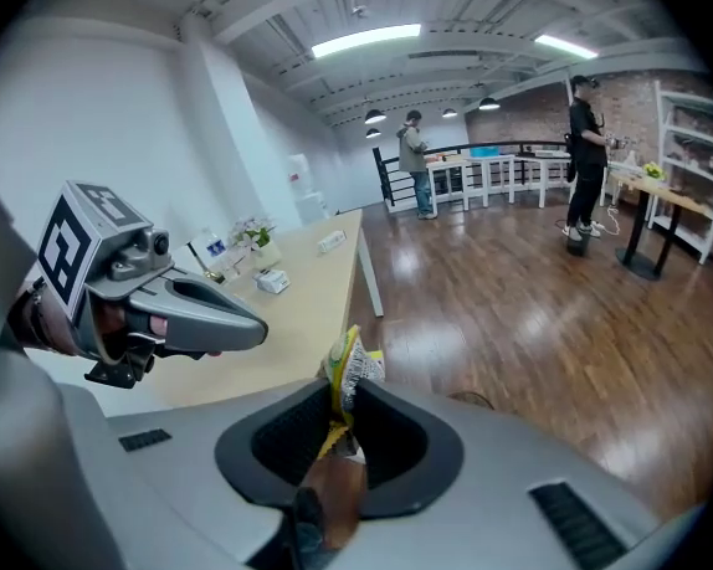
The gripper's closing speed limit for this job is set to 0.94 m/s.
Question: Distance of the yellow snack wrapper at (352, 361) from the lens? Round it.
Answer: Close to 10 cm.

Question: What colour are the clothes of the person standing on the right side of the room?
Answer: Black

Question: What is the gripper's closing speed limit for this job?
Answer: 0.94 m/s

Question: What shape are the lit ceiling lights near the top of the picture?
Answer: They are long, narrow strips.

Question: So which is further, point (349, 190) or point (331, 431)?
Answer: Looks like point (349, 190).

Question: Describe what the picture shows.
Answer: A gripper holds a crinkly wrapper beside a light wooden table, with a second gripper on the left and two people standing in a large room with a wooden floor.

